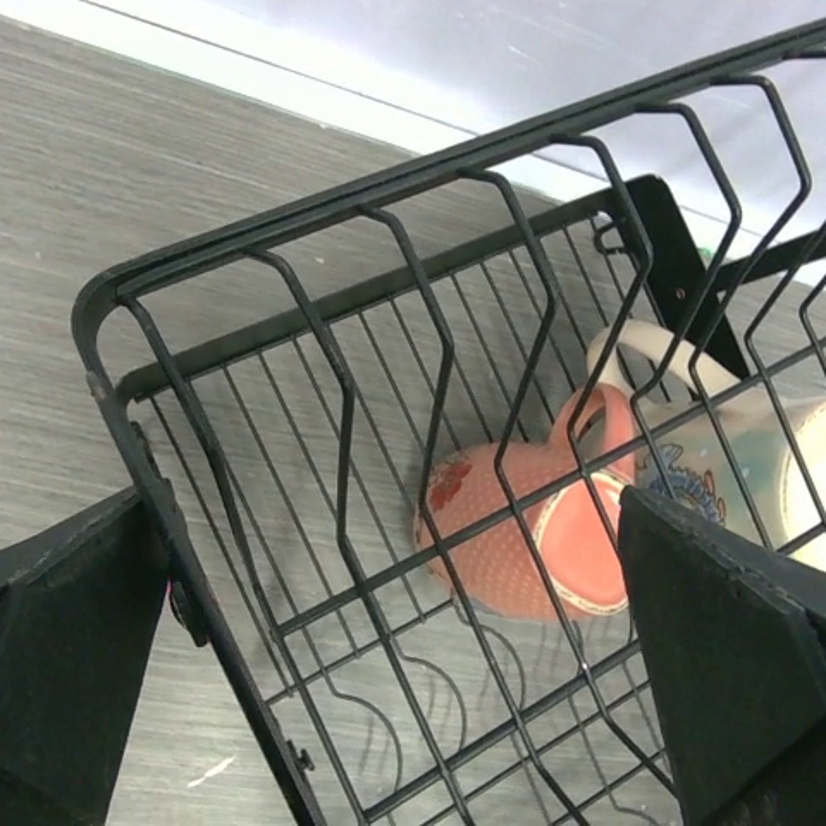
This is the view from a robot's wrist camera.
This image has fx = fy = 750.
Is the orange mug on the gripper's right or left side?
Compared with the jaws, the orange mug is off to the right.
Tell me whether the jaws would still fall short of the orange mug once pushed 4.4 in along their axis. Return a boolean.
false
